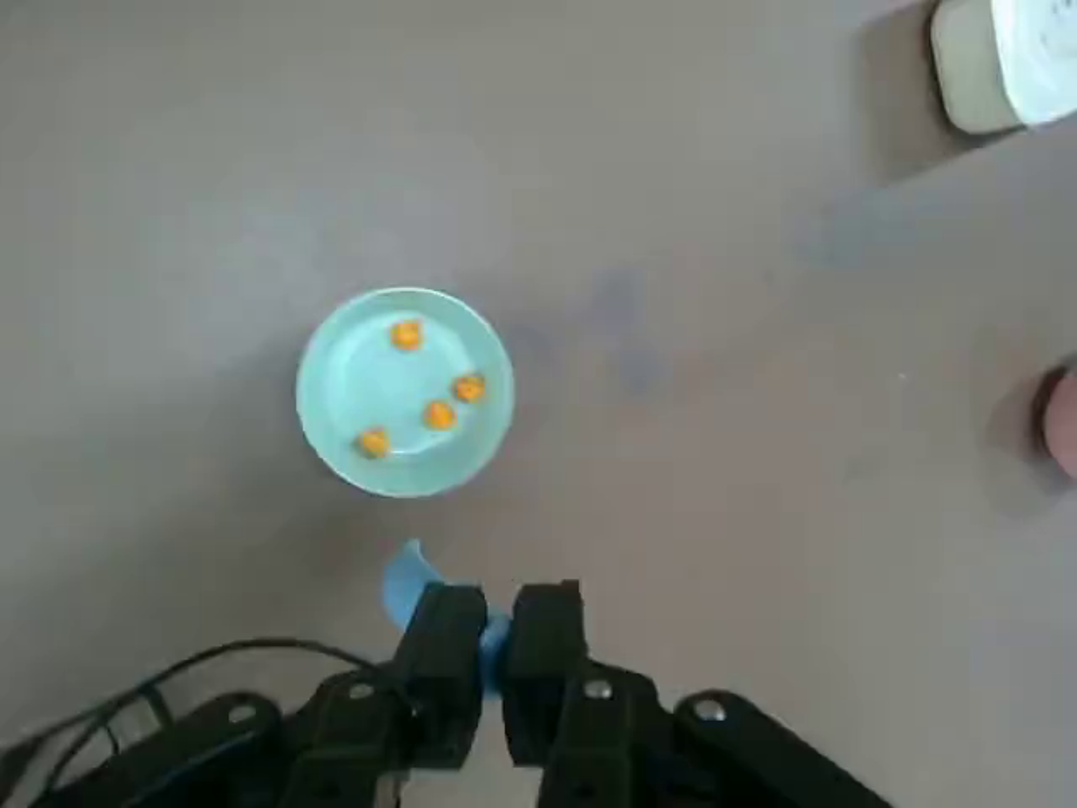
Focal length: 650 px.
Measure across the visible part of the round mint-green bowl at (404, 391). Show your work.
True size ≈ 12.3 cm
Edge pixels: (295, 392), (514, 392)
Apparent size = 514 - 295 = 219 px
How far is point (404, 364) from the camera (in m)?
0.41
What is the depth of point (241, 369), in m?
0.38
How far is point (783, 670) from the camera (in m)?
0.54
